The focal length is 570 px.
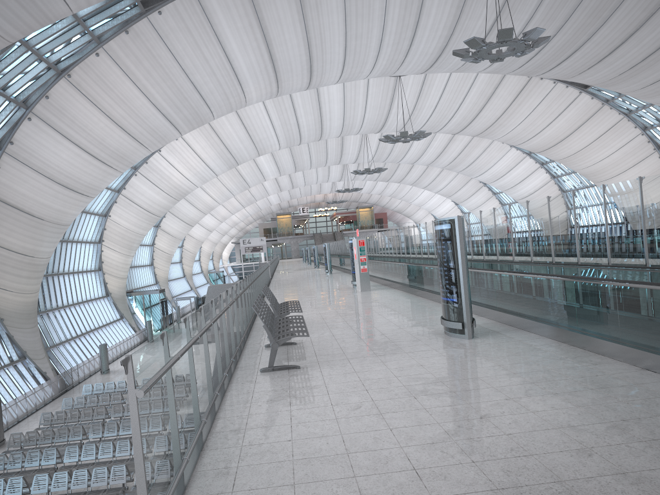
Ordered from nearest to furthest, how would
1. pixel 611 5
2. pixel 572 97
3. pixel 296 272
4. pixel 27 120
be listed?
pixel 27 120
pixel 611 5
pixel 296 272
pixel 572 97

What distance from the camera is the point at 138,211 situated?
4708 centimetres

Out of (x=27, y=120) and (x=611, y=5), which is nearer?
(x=27, y=120)

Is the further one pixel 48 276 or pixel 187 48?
pixel 48 276

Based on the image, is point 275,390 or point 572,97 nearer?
point 275,390

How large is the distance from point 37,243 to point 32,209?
2378mm

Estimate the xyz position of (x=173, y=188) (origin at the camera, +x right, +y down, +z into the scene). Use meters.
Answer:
(-13.09, -4.94, 47.87)

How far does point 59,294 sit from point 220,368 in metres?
35.2

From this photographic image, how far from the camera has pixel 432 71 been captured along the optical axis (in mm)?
36335

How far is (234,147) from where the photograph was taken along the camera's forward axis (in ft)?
155

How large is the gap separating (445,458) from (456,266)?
495 cm

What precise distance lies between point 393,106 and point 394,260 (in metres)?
24.6

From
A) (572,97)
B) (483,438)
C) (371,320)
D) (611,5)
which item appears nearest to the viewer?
(483,438)

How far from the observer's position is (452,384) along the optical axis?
6111 millimetres

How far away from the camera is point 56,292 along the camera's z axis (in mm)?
37986

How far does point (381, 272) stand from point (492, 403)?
1712 cm

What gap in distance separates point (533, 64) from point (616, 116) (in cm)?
1685

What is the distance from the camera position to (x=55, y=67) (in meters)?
24.2

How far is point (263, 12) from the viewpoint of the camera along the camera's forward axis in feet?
86.3

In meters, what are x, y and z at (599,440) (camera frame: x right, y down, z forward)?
(1.96, 1.40, 4.15)

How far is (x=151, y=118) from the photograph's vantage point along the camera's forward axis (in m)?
29.4

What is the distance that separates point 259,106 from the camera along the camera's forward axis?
144 feet

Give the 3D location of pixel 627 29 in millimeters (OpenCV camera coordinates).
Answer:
(15732, -11505, 30231)
